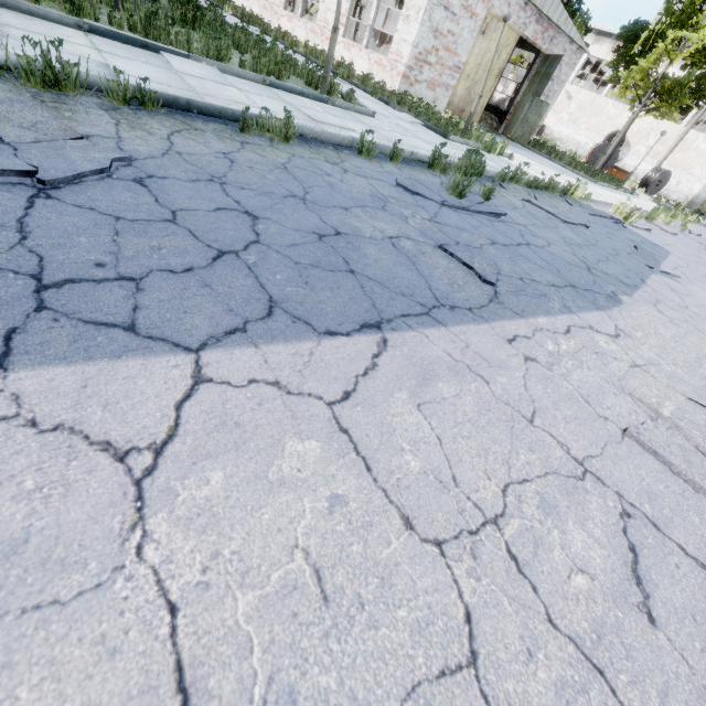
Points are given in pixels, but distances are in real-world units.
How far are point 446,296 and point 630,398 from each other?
160 cm

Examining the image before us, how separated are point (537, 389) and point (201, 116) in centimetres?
476

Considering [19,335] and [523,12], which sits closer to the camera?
[19,335]

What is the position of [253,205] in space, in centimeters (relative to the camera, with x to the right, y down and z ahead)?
(-84, -123, 296)

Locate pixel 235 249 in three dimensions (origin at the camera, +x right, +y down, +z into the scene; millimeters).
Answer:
(-790, -693, 2373)

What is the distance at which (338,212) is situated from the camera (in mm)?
3486

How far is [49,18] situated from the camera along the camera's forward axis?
5.09m

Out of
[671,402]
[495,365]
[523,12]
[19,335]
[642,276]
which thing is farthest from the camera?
[523,12]

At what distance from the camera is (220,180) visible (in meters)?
3.10

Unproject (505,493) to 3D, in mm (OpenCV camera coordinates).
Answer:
(709, 653, 1639)

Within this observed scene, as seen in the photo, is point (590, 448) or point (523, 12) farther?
point (523, 12)

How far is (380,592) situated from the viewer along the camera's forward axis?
1.16m

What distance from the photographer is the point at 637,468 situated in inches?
83.0

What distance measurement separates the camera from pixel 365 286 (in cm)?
261

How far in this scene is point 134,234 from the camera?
2123 millimetres

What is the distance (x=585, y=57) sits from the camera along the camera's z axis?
3675 centimetres

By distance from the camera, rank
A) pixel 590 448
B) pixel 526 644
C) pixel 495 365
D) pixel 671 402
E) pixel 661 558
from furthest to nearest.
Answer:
pixel 671 402, pixel 495 365, pixel 590 448, pixel 661 558, pixel 526 644

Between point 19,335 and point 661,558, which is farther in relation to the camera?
point 661,558

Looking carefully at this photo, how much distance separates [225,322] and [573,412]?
2.23 meters

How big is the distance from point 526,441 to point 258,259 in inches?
78.6

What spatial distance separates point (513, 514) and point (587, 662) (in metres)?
0.50

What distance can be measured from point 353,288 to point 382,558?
1748 mm

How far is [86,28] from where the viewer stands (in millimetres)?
5363
